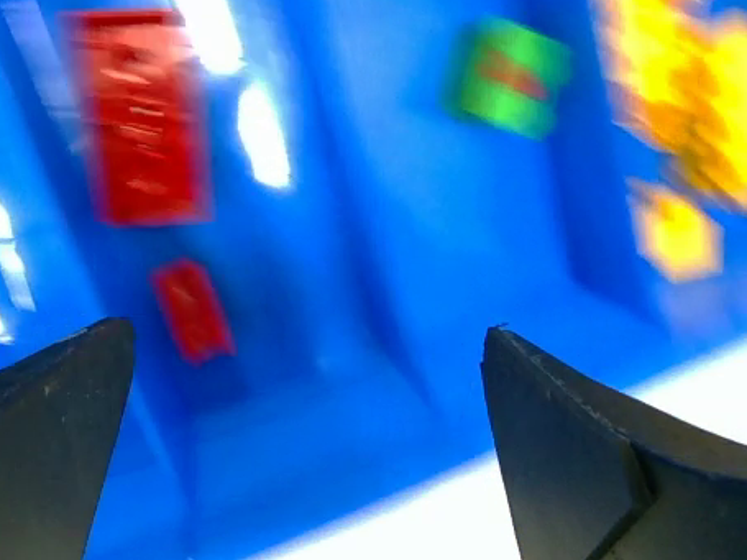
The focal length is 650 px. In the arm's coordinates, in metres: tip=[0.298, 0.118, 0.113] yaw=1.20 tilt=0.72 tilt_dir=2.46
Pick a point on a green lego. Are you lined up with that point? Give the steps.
Green lego: pixel (514, 73)
Where the gripper would land, going straight down: (250, 262)
Error right in the image ≈ 0.083 m
Error up in the image ≈ 0.066 m
Image right, in the arm's axes = (cos(yaw), sin(yaw)) = (cos(1.20), sin(1.20)) = (0.362, 0.932)
Image up, in the arm's axes = (-sin(yaw), cos(yaw)) = (-0.932, 0.362)
Move = error right · image right + error up · image up = 0.083 · (0.362, 0.932) + 0.066 · (-0.932, 0.362) = (-0.031, 0.101) m
Target = tip + move = (0.298, 0.118) + (-0.031, 0.101) = (0.267, 0.219) m
Length of the move = √((-0.031)² + 0.101²) = 0.106 m
Lined up (within 0.02 m)? 0.106 ≥ 0.02, so no
